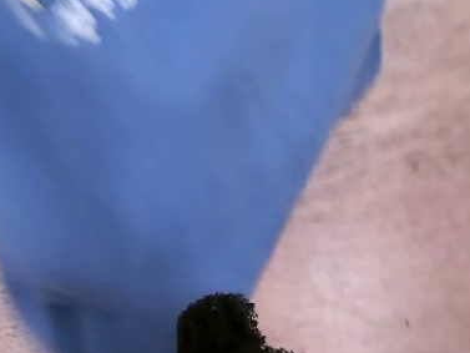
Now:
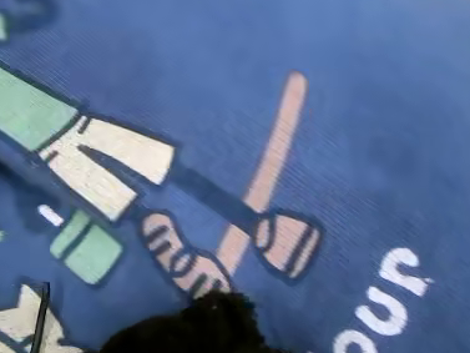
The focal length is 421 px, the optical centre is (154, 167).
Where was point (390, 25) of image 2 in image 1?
out of view
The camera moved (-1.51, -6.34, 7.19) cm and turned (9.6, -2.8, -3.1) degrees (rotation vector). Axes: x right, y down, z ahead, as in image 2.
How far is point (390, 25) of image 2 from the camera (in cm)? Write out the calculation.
Same point in image 1: out of view, so can't triangulate
Depth by eye ≈ 14.3 cm
